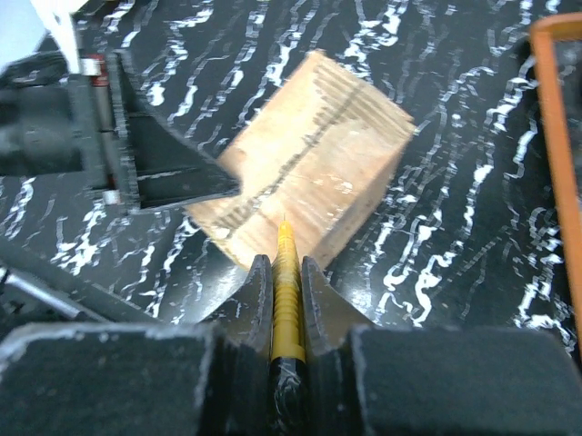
> Which is nearest the camera out of the spot at (x=241, y=78) and the spot at (x=123, y=177)?
The spot at (x=123, y=177)
> Find the distance between the spot at (x=140, y=14) and the camera. Use inches.
22.4 inches
> Need the closer of the spot at (x=477, y=311) and the spot at (x=155, y=236) to the camera.
The spot at (x=477, y=311)
> the depth at the spot at (x=288, y=57), in inches?
20.7 inches
> Kindly provide the distance between the spot at (x=288, y=57) and the spot at (x=477, y=311). Use inches.
17.2 inches
> What distance is the spot at (x=370, y=252) from the camera at, in inches?
18.4 inches
> How far would I have to move to get from the spot at (x=370, y=252) to the spot at (x=140, y=14) in a straight line, in inches?
20.6 inches
